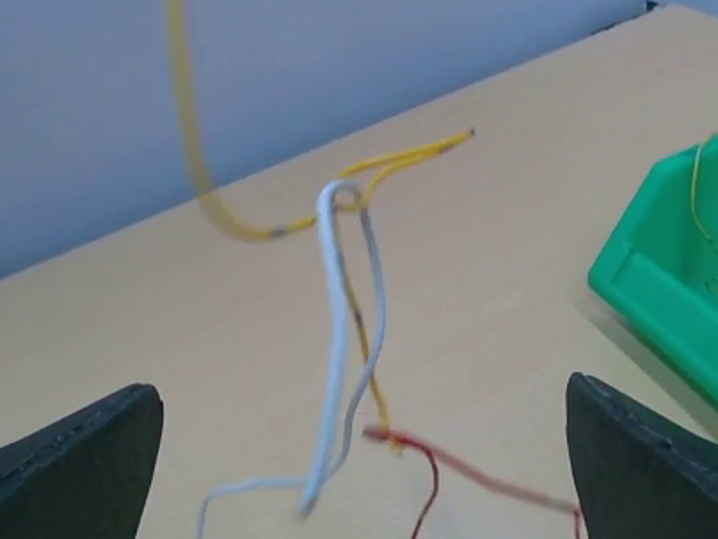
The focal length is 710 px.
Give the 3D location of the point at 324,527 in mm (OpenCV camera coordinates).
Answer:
(-15, 115, 308)

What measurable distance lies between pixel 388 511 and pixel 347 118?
16.20 inches

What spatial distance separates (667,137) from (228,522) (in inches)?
14.80

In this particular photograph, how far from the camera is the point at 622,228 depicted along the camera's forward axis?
33.3cm

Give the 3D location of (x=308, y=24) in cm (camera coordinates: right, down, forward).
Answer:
(-4.1, -20.0, 58.5)

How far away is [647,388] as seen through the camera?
32.3 centimetres

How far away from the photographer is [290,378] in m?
0.385

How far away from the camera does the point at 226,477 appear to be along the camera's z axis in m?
0.344

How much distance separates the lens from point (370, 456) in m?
0.333

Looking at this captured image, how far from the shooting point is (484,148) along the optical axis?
52.2 centimetres

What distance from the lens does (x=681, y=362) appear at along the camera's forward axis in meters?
0.297

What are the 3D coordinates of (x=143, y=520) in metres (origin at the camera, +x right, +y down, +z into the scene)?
(-0.104, 0.121, 0.336)

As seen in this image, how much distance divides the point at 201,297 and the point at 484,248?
0.607ft

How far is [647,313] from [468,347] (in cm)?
9.6

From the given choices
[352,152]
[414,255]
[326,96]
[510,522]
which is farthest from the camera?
[326,96]

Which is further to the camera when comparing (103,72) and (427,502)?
(103,72)

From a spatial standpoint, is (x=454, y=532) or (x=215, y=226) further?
(x=215, y=226)

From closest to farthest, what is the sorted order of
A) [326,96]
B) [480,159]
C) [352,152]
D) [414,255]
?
[414,255] < [480,159] < [352,152] < [326,96]

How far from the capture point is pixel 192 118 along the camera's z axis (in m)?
0.589

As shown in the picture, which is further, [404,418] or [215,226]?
[215,226]

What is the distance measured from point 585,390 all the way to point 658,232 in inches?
8.99

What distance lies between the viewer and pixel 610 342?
13.79 inches

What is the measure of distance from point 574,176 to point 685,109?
10.9cm
